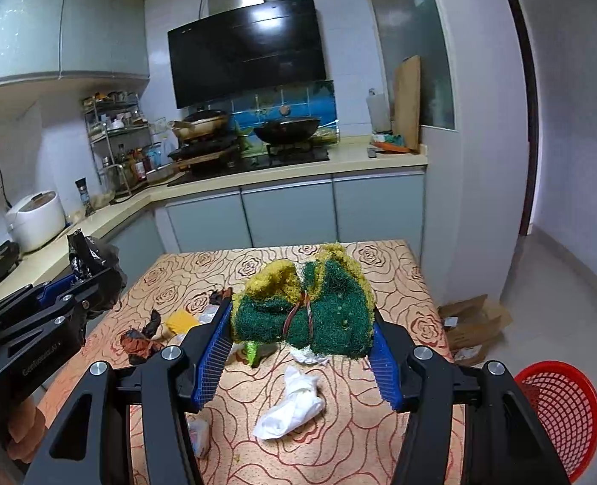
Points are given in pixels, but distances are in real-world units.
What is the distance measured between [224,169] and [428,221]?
0.904 metres

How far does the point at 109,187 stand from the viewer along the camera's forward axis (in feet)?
3.599

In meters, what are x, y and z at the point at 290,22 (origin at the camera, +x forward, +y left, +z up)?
(1.001, 0.042, 1.136)

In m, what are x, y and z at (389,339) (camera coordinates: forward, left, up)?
(0.083, -0.032, -0.034)

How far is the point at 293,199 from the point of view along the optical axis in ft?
3.301

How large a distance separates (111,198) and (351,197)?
1.133 metres

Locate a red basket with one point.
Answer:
(562, 413)

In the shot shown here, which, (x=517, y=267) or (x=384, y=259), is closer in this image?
(x=384, y=259)

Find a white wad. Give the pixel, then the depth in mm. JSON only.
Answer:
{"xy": [291, 401], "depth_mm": 240}

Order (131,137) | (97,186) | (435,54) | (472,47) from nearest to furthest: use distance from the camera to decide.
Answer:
(472,47) → (435,54) → (97,186) → (131,137)

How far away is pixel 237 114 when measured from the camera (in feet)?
4.442

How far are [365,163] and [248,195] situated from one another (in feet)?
1.531

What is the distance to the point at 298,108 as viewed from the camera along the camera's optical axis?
4.372 feet

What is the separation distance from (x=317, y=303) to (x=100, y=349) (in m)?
0.499

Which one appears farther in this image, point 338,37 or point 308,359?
point 338,37

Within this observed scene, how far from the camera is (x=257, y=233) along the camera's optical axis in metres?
1.076

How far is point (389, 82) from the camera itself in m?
1.168

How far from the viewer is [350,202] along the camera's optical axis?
1.002 metres

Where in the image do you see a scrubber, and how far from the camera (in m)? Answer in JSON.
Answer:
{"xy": [313, 307], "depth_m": 0.098}

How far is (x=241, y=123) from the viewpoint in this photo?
1381mm
